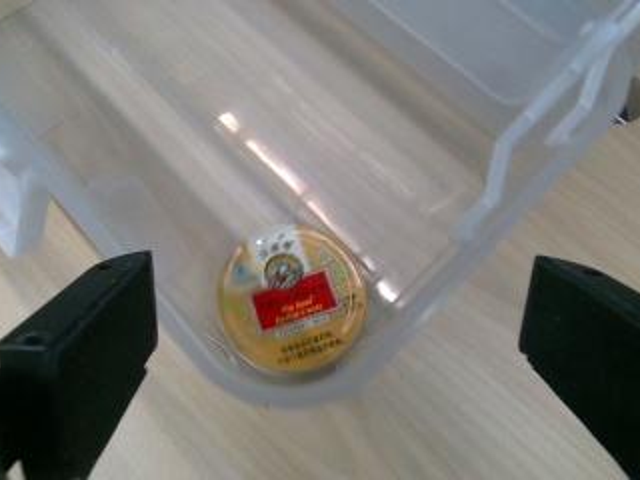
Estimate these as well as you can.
Would a 4 cm slot accommodate the round gold candy tin widthwise?
(A) No
(B) Yes
A
Tell me how far into the scene the round gold candy tin sits, measured from the camera.
(A) 36.9 cm
(B) 20.4 cm
B
